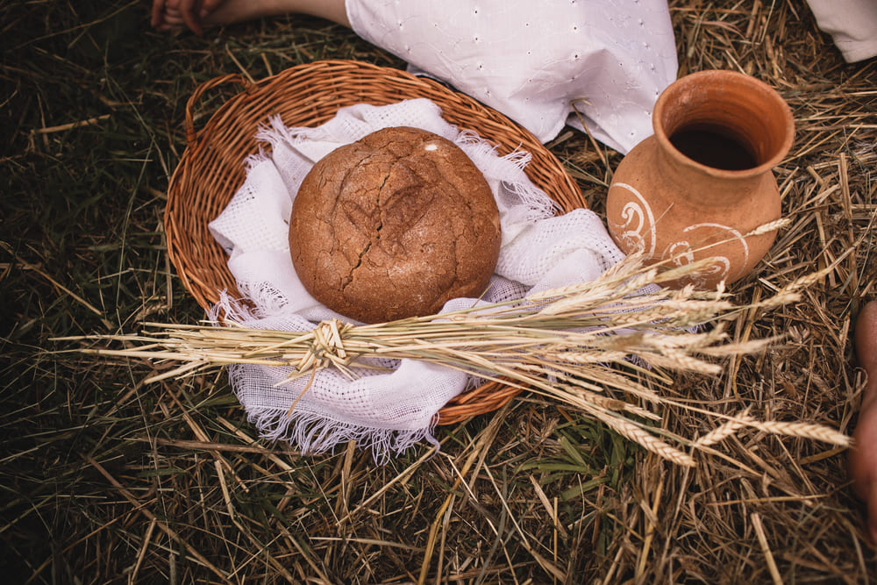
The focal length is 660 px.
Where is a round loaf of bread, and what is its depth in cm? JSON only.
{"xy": [395, 227], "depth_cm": 59.7}
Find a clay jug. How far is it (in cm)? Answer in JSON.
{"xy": [704, 175], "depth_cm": 52.7}
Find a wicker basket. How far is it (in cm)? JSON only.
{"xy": [319, 106], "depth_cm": 75.4}
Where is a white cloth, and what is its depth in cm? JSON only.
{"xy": [295, 310], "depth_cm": 64.5}
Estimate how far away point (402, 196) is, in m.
0.60
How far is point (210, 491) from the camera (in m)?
0.63
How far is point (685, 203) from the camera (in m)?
0.56
